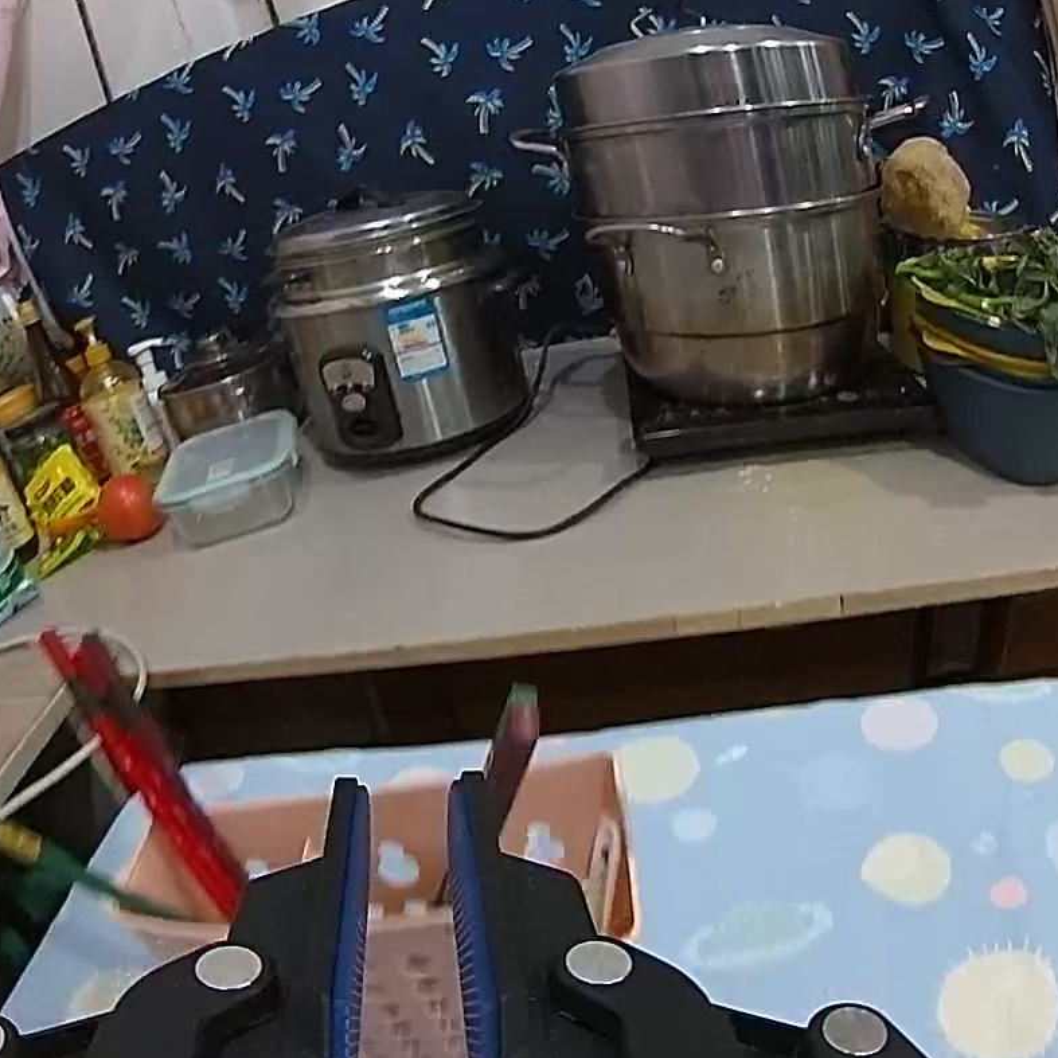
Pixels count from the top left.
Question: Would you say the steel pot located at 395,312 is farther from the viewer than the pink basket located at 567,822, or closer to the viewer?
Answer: Farther

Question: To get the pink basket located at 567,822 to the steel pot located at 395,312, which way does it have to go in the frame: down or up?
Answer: Up

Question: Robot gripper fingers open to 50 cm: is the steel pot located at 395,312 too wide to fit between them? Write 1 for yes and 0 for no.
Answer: 0

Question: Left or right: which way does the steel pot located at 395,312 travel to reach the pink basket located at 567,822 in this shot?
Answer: Right

